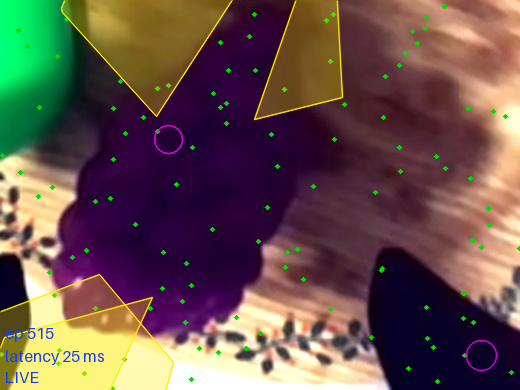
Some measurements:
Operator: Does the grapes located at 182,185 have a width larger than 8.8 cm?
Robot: no
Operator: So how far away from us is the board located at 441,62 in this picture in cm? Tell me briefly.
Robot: Roughly 16.0 cm.
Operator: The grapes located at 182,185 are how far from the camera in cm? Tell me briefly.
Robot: 14.5 cm from the camera.
